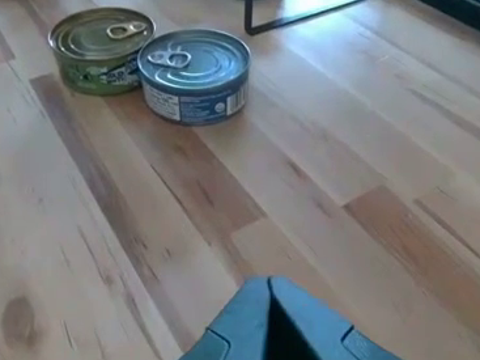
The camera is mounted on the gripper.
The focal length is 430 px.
> Width across the silver tin at [195, 73], please.
7.9 centimetres
> How far does the camera sit from the silver tin at [195, 73]?
31.6 centimetres
> Where along the depth axis is the gold tin at [105, 50], counting from the camera?
33.3 centimetres
